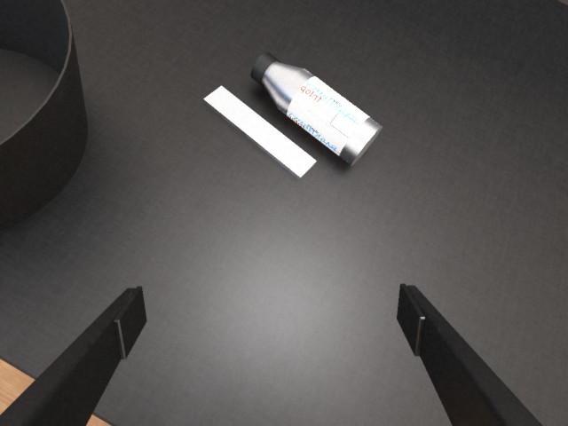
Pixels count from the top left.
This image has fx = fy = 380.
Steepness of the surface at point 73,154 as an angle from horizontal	80 degrees
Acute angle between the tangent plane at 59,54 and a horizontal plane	80 degrees
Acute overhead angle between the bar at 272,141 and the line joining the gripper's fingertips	40 degrees
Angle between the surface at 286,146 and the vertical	90 degrees
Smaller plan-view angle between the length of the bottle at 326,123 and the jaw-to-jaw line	40 degrees
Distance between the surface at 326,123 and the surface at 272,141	56 millimetres
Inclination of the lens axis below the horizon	64 degrees
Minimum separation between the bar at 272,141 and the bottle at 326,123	17 millimetres
